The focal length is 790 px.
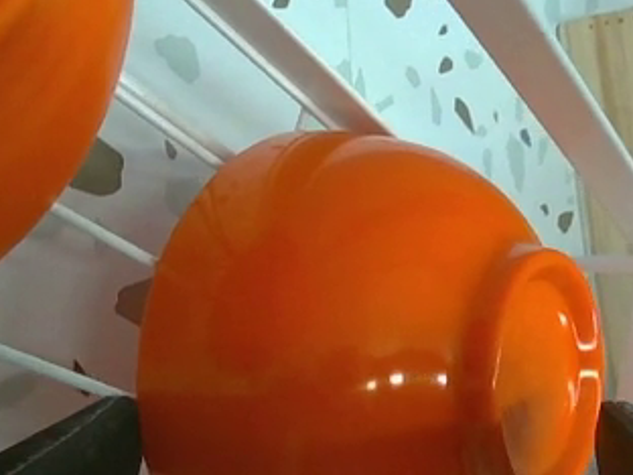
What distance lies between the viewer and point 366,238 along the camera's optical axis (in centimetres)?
13.6

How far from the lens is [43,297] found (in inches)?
7.42

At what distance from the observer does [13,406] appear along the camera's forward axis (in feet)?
0.597

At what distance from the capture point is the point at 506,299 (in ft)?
0.435

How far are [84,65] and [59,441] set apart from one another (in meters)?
0.055

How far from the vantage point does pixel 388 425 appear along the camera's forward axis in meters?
0.125

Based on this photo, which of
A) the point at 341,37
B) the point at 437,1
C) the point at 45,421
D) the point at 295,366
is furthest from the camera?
the point at 437,1

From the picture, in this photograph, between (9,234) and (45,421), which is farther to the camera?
(45,421)

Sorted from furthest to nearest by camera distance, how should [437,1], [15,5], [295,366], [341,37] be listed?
1. [437,1]
2. [341,37]
3. [295,366]
4. [15,5]

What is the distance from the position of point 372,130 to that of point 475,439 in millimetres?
91

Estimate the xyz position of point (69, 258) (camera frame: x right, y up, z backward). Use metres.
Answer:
(-0.057, -0.005, -0.194)

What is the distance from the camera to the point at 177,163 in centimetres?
21.8

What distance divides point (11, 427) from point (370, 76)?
0.165 metres

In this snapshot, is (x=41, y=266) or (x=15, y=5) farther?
(x=41, y=266)

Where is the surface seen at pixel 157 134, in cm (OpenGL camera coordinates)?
(-4.1, 2.6, -21.3)

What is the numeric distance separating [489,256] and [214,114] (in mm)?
111

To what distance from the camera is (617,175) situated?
17.9cm

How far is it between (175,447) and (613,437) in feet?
0.246

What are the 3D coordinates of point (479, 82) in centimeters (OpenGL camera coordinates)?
(7.0, 6.6, -33.5)

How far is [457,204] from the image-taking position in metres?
0.147

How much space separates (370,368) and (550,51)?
0.069 m

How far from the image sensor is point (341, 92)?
18.4 centimetres

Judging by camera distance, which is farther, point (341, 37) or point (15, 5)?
point (341, 37)
